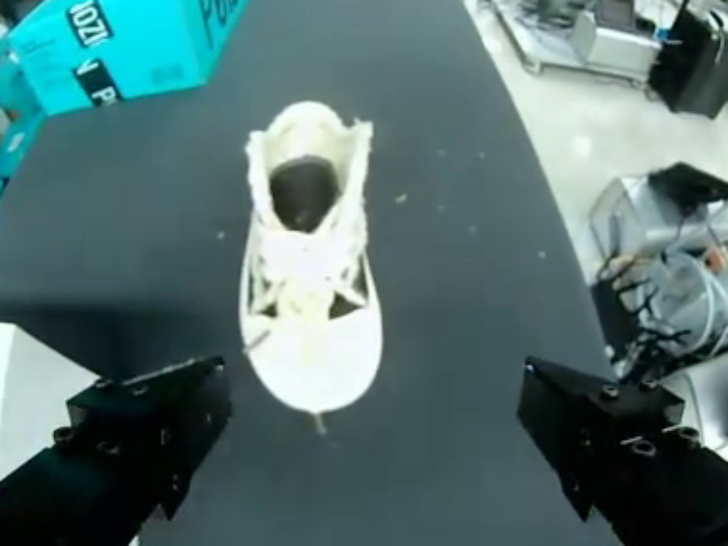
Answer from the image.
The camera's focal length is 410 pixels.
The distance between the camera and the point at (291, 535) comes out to 0.229 m.
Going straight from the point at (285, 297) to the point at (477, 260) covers 0.171 m.
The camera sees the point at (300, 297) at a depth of 0.248 m.
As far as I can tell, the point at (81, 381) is 0.219 m from the camera.
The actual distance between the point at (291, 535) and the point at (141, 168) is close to 0.374 m.
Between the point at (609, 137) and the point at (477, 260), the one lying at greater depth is the point at (609, 137).
